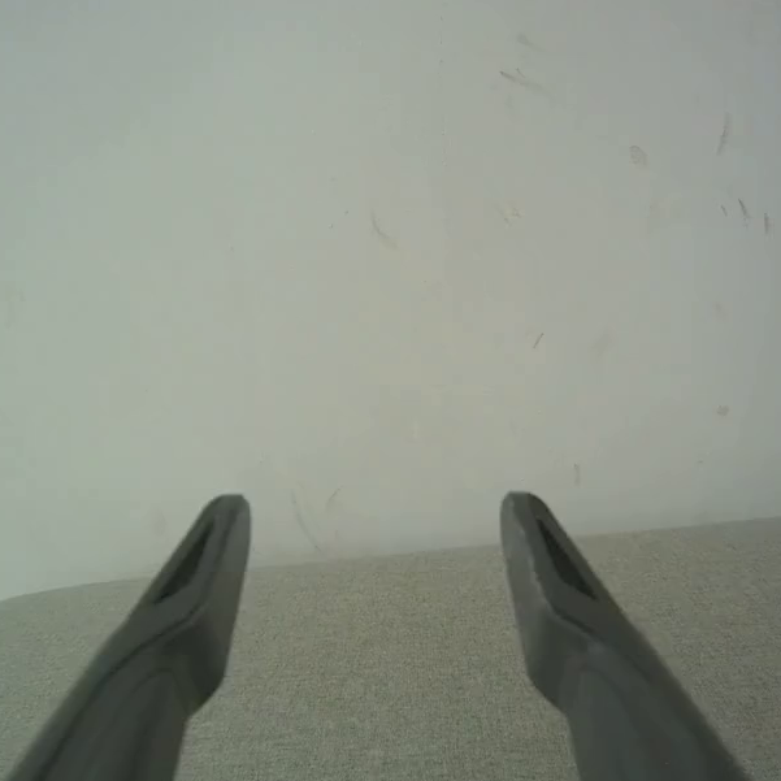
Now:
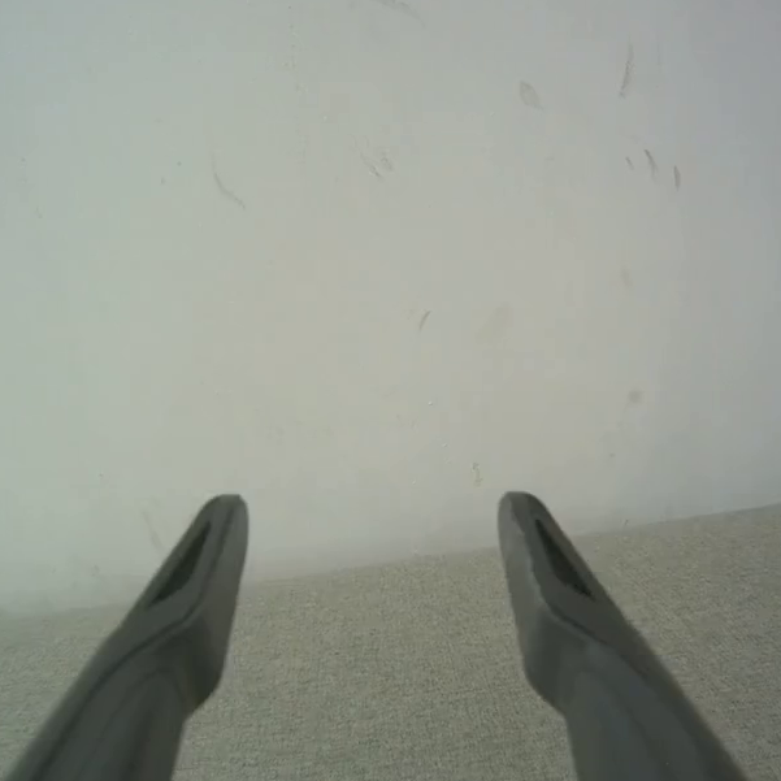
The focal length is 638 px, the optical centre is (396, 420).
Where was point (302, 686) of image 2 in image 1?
[442, 626]
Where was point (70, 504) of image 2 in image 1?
[233, 483]
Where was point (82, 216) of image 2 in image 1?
[266, 251]
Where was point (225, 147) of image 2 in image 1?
[383, 198]
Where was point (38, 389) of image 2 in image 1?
[218, 387]
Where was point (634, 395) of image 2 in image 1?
[721, 412]
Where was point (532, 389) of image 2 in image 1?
[628, 403]
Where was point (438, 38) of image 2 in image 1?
[563, 111]
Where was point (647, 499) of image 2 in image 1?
[729, 506]
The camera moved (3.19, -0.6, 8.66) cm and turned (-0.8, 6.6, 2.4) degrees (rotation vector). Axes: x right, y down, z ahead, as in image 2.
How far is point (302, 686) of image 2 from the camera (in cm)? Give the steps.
Match in image 1: (442, 626)
Lens distortion: small
With the camera's turn undone = (442, 626) rotated by (0.8, -6.6, -2.4) degrees = (377, 615)
Shift in x = 377 - 302 = 75 px
Pixels from centre = 377 - 396 = -19 px
Depth = (focal length * move right - pixels from centre * move ahead) / shift = (638 * 3.19 - (-19) * 8.66) / 75 = (2035.22 - (-164.54)) / 75 = 2199.76 / 75 = 29.3 cm
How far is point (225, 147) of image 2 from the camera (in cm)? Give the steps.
Match in image 1: (383, 198)
Lens distortion: small
With the camera's turn undone = (383, 198) rotated by (0.8, -6.6, -2.4) degrees = (299, 188)
Shift in x = 299 - 225 = 74 px
Pixels from centre = 299 - 396 = -97 px
Depth = (focal length * move right - pixels from centre * move ahead) / shift = (638 * 3.19 - (-97) * 8.66) / 74 = (2035.22 - (-840.02)) / 74 = 2875.24 / 74 = 38.9 cm
